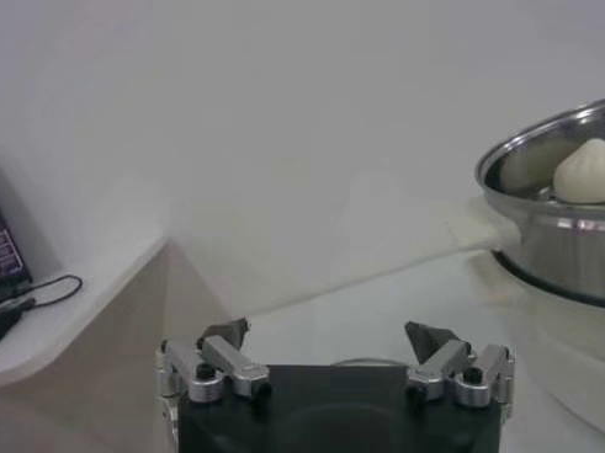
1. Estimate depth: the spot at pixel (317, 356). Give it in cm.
~58.0 cm
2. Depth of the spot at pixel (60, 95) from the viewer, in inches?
~26.1 in
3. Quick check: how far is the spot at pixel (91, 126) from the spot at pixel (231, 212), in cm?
~26.7 cm
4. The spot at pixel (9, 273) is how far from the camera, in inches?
~27.6 in
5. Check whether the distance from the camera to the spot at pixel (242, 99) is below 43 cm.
no
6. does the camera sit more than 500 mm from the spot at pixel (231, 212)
yes
